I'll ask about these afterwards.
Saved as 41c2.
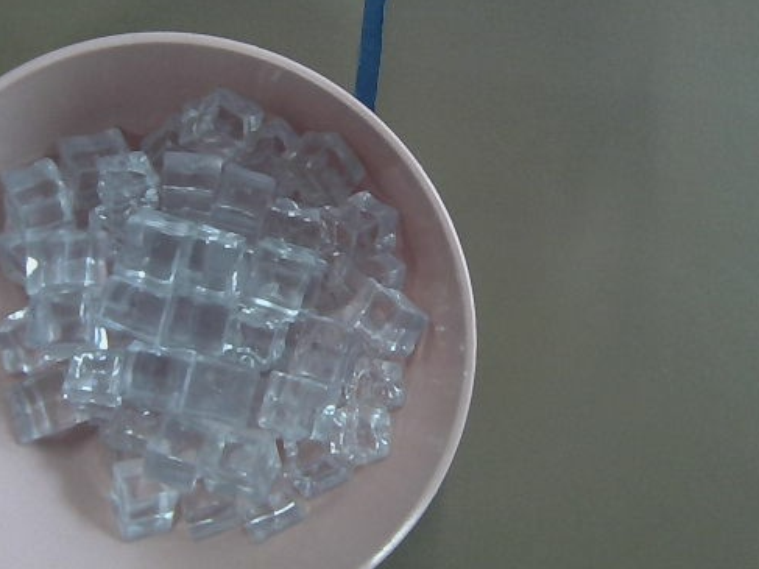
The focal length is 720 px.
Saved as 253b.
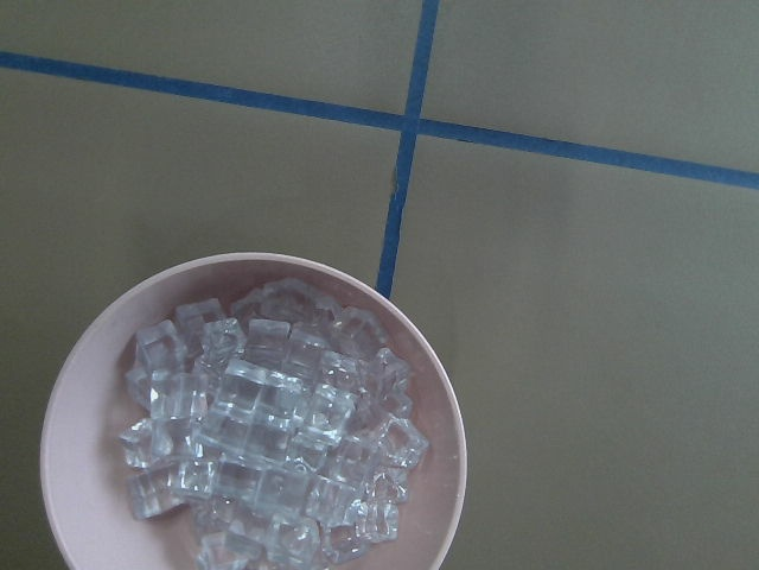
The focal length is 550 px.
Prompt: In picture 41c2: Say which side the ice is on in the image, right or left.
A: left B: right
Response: A: left

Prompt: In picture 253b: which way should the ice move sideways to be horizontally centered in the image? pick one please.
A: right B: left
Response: A: right

